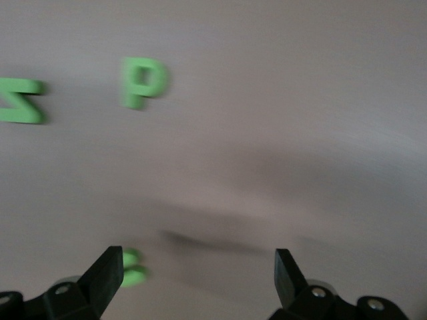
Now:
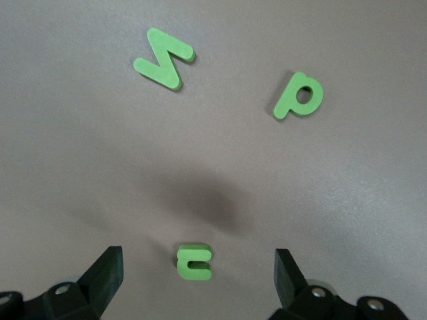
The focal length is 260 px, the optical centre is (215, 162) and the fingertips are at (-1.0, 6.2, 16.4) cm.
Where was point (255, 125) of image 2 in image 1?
[122, 123]
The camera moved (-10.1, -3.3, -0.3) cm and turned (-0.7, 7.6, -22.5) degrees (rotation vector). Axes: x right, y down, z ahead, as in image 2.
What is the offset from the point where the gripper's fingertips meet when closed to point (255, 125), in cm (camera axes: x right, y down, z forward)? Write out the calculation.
Match in image 1: (122, 123)
Lens distortion: small
With the camera's turn undone = (122, 123) rotated by (0.7, -7.6, 22.5) degrees = (106, 76)
Parallax in x = 106 − 255 = -149 px
Pixels from centre = 106 − 215 = -109 px
Depth = (focal length × move right − pixels from centre × move ahead) ÷ parallax = (260 × (-10.1) − (-109) × (-0.3)) ÷ (-149) = (-2626 − 32.7) ÷ (-149) = -2658.7 ÷ (-149) = 17.8 cm
Right of the camera = (x − centre x) × depth ÷ focal length = (255 − 215) × 17.8 ÷ 260 = 2.7 cm
Down from the camera = (y − centre y) × depth ÷ focal length = (125 − 162) × 17.8 ÷ 260 = -2.5 cm
Offset = (right, down, depth) − fingertips = (2.7, -2.5, 17.8) − (-1.0, 6.2, 16.4) = (3.7, -8.7, 1.4) cm
Is that point where the fingertips would close? no
